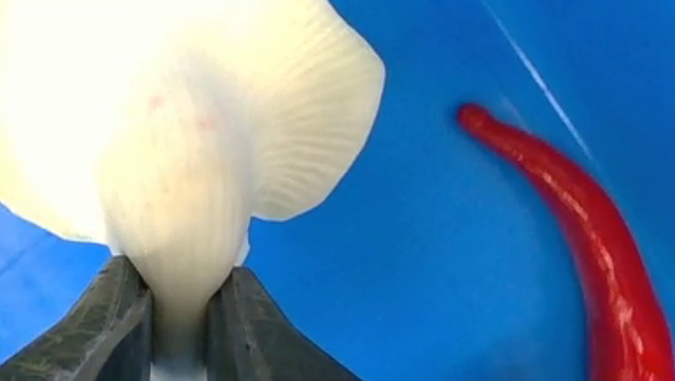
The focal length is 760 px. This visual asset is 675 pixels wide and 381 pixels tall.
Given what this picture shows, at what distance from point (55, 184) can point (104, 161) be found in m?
0.01

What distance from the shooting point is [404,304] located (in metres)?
0.27

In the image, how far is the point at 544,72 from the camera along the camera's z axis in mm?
261

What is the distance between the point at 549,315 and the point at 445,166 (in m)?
0.06

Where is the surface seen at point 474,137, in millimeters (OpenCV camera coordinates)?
(43, -17, 258)

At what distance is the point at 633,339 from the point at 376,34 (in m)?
0.13

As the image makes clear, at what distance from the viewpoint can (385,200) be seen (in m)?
0.26

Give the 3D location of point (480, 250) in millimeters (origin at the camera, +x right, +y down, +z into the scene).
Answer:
(46, 20, 268)

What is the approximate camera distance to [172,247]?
122 mm

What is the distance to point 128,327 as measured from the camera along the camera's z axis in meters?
0.10

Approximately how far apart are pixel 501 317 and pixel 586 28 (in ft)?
0.33

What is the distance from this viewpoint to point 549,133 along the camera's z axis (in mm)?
266

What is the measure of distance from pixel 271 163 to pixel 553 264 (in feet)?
0.54

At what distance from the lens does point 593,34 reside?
9.20 inches

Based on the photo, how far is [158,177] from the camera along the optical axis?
0.12 meters

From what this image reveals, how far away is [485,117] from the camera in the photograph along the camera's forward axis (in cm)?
25.6

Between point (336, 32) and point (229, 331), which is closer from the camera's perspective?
point (229, 331)

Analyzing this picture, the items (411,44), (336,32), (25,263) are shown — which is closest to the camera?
(336,32)

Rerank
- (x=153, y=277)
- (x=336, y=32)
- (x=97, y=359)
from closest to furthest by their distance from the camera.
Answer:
(x=97, y=359) → (x=153, y=277) → (x=336, y=32)

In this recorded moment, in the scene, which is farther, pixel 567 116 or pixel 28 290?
pixel 567 116

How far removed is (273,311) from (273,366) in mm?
23

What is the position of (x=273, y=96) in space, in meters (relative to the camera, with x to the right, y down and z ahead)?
(-0.012, -0.017, 0.138)

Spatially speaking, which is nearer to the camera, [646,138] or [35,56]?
[35,56]
